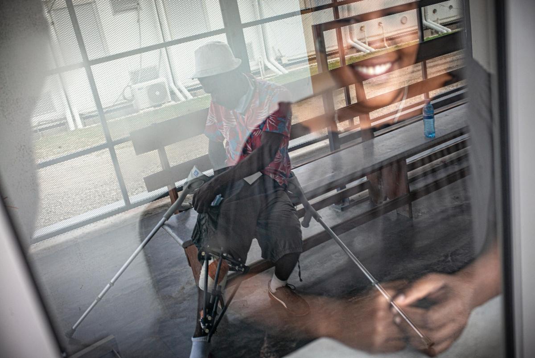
distance camera the wooden bench at column 339, row 158
In m, please. Just the number. 3.89
Please tell me the depth of the plastic water bottle as seen from the camera. In m, please. Just the number. 3.85
how far away is the surface at column 427, row 193 from the camera in this shot
In m, please. Just the number. 4.23
When you look at this photo, can you tell me which of the two, the surface at column 318, row 7 or the surface at column 88, row 223, is positioned farther away from the camera that took it? surface at column 318, row 7
Straight-line distance, the plastic water bottle at column 428, row 119 to the wooden bench at column 339, row 158? In m, please. Just the number. 0.60
